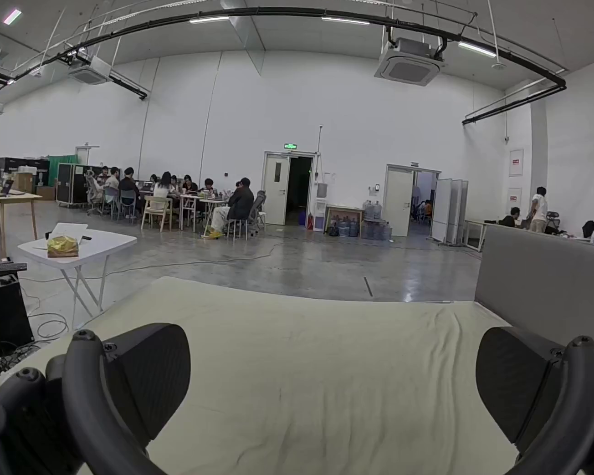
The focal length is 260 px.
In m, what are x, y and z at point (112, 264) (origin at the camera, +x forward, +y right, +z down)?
(2.795, -2.353, 0.413)

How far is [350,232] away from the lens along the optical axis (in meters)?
6.693

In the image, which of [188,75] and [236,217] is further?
[188,75]

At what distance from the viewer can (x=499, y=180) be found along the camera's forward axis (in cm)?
662.5

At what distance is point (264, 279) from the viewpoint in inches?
123.84

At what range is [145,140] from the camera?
737.8 cm

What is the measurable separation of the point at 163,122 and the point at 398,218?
8.034 m

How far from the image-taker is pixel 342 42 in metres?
5.722

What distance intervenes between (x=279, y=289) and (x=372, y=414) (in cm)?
231.1

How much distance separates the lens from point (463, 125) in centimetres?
648.5

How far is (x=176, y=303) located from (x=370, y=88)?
7676 mm

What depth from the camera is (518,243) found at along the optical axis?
1011 mm

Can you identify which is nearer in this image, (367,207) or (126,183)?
(126,183)

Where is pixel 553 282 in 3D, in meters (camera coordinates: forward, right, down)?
(0.739, 1.095, 0.247)

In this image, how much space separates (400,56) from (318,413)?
14.177 feet

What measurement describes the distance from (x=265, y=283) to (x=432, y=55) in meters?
4.117

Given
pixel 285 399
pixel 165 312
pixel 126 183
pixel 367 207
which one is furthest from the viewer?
pixel 367 207

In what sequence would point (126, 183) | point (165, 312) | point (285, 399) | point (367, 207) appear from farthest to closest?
point (367, 207) → point (126, 183) → point (165, 312) → point (285, 399)

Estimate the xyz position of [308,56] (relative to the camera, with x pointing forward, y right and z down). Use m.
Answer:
(6.543, 0.168, -5.434)

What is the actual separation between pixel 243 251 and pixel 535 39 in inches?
312.31

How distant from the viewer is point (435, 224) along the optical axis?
22.521 feet

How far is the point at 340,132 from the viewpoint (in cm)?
692.5
